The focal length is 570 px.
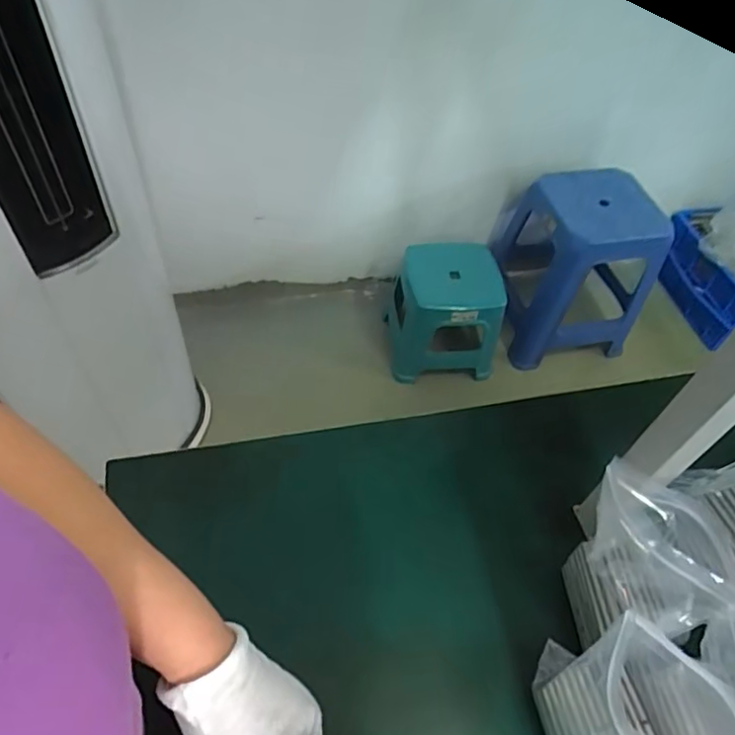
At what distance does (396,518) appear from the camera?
54.5cm

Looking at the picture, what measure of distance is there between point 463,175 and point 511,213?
0.523 ft

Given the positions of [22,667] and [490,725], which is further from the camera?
[490,725]

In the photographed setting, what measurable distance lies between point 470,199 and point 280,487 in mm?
1151

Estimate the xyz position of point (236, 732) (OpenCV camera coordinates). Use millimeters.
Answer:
(-66, 184, 288)

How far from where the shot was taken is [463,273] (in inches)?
50.85

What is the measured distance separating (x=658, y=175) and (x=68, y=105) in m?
1.288

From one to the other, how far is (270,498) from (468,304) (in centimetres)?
84.1

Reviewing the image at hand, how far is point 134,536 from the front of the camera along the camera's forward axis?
0.322 m

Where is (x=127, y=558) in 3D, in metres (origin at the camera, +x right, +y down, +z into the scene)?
(-0.130, 0.104, 0.310)

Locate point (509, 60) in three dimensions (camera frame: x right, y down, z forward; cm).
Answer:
(26.3, -56.9, 105.7)

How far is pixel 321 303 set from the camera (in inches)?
62.98

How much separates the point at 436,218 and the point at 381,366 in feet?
1.416

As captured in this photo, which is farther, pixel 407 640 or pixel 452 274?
pixel 452 274

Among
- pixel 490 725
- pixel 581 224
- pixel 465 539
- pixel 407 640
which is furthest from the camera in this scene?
pixel 581 224

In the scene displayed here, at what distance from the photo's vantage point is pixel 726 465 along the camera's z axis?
0.517 metres

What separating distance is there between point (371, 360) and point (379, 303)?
15.6 centimetres

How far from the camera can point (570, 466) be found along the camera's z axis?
0.557 meters

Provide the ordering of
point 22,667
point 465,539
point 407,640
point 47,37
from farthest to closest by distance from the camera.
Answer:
point 47,37 > point 465,539 > point 407,640 > point 22,667

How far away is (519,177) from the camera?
1426 mm

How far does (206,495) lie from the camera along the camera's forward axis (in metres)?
0.546

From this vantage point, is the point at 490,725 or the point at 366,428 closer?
the point at 490,725

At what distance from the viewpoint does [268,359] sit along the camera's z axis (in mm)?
1552
